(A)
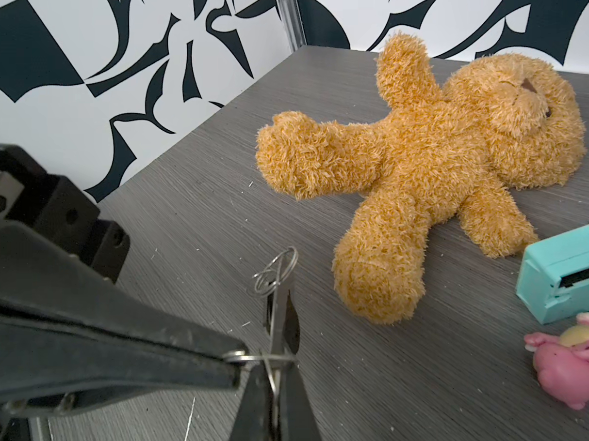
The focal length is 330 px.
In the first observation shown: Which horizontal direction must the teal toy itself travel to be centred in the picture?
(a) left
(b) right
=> a
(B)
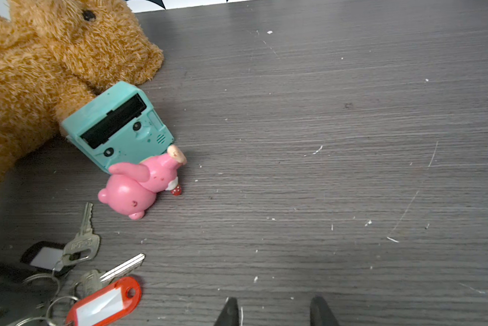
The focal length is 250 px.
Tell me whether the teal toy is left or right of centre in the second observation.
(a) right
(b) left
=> b
